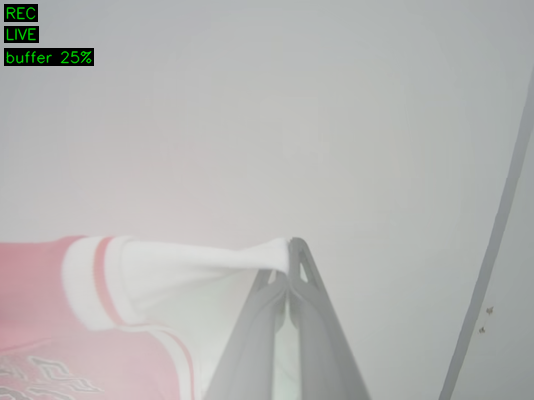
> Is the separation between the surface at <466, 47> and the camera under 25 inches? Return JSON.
{"value": true}
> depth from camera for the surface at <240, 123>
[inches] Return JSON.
{"value_in": 10.6}
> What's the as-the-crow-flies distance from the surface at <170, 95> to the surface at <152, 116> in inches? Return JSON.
{"value_in": 1.0}
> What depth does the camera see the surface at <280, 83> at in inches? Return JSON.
{"value_in": 10.3}
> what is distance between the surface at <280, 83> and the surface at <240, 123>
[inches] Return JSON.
{"value_in": 2.2}
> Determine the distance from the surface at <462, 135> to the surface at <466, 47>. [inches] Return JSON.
{"value_in": 3.4}
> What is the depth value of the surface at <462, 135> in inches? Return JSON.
{"value_in": 11.0}
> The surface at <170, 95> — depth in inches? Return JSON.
{"value_in": 10.4}
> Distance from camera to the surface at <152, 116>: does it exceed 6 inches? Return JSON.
{"value": true}
